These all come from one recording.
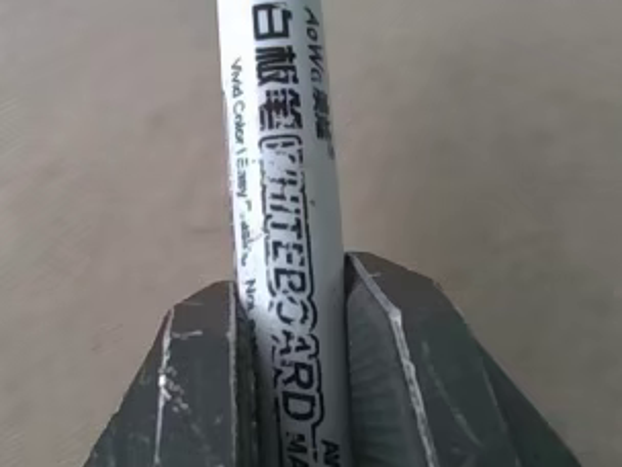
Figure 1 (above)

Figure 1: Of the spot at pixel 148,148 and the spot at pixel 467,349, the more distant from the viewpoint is the spot at pixel 148,148.
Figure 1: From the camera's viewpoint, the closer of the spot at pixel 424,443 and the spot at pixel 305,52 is the spot at pixel 424,443.
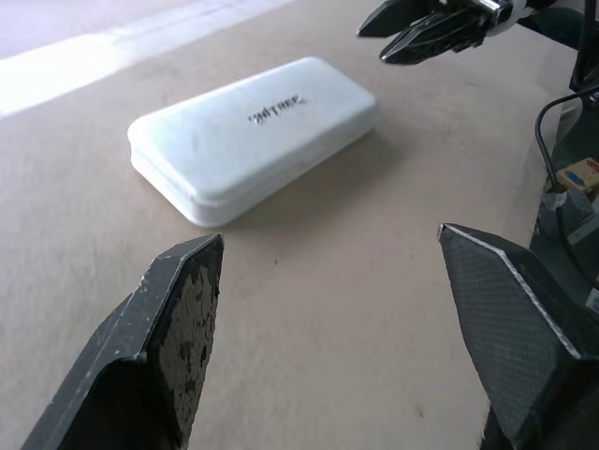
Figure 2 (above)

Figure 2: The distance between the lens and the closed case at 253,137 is 0.235 meters.
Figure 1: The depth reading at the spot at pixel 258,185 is 0.092 meters.
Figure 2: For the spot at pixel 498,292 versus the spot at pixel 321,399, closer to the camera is the spot at pixel 498,292.
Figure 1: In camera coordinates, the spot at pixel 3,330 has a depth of 0.104 meters.
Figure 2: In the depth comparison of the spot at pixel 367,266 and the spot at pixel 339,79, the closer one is the spot at pixel 367,266.
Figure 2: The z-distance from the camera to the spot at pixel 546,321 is 0.060 meters.
